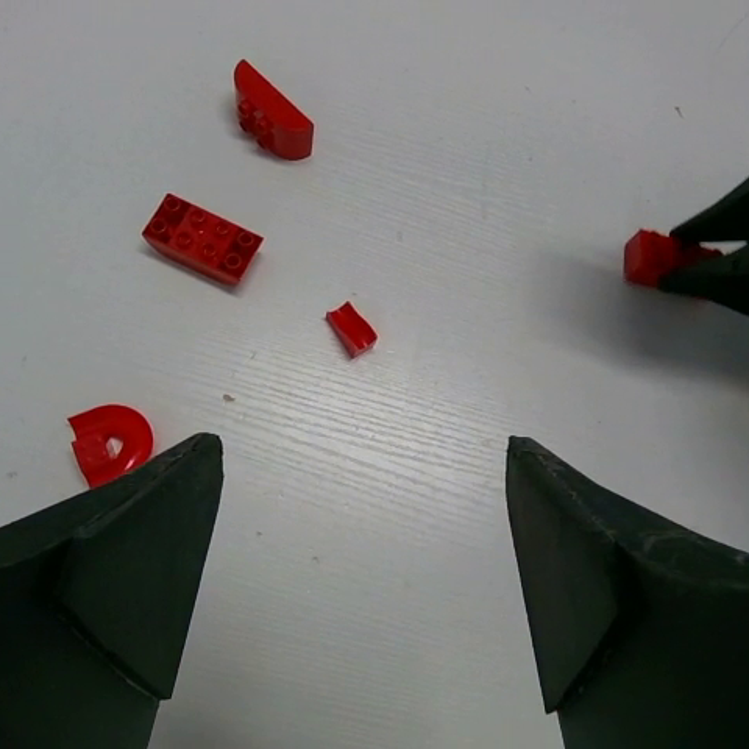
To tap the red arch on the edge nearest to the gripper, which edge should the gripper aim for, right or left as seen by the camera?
right
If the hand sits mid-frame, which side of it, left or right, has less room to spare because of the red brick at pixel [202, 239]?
left
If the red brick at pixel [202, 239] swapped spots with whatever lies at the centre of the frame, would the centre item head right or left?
left
